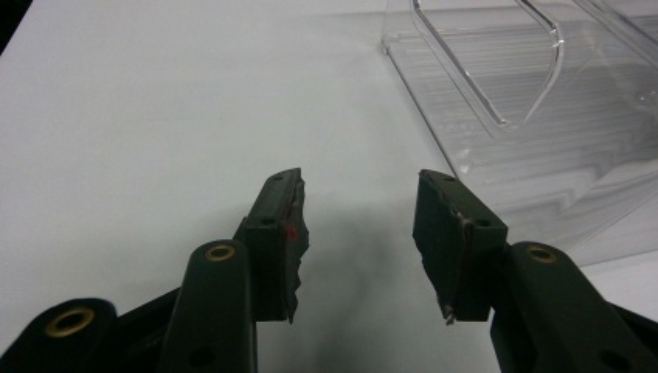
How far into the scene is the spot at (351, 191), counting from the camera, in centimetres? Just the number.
14.9
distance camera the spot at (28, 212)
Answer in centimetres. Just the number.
13.4
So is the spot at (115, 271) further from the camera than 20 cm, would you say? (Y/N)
N
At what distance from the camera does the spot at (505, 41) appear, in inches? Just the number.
9.2
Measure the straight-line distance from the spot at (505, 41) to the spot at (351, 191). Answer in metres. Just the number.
0.174
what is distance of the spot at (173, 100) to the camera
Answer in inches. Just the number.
6.8
